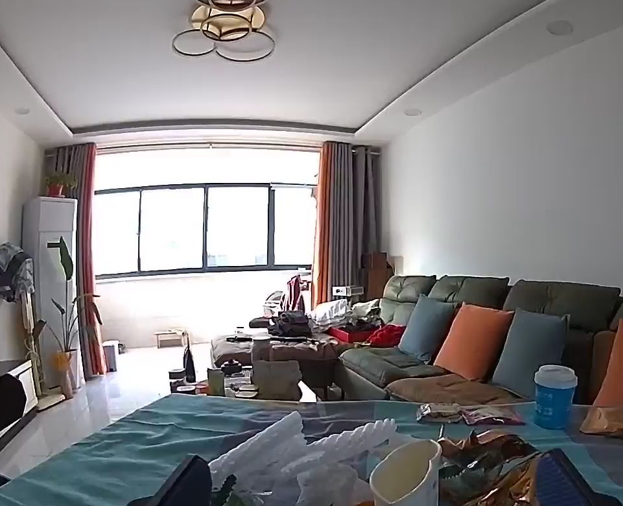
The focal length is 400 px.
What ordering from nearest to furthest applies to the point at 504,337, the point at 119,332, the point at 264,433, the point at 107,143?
1. the point at 264,433
2. the point at 504,337
3. the point at 107,143
4. the point at 119,332

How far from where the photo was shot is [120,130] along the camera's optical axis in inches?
136.13

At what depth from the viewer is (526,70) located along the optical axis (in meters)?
2.216

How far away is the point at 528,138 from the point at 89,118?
357.1 centimetres

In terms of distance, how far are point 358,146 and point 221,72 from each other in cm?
198.5

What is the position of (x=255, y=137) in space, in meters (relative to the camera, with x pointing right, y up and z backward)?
(-0.612, 1.238, -4.076)

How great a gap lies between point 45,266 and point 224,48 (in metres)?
2.295

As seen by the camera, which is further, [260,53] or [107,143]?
[107,143]

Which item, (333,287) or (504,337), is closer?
(504,337)

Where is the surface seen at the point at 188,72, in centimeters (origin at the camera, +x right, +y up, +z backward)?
(-94.1, 139.1, -268.7)

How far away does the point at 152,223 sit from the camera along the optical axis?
16.987ft

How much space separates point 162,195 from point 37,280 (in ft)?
8.262

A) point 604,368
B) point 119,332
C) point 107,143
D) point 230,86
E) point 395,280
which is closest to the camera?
point 604,368

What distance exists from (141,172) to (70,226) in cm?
169.3

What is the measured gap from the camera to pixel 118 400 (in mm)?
2793

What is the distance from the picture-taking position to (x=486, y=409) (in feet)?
1.585

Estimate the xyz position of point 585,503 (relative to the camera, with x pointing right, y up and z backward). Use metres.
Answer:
(0.059, -0.052, -0.058)

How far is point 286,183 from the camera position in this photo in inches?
219.48

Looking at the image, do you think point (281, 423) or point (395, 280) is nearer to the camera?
point (281, 423)

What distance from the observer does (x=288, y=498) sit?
11.72 inches

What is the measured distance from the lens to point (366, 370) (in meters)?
2.156

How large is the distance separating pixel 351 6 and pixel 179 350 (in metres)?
4.108

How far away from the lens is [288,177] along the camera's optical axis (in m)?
5.482
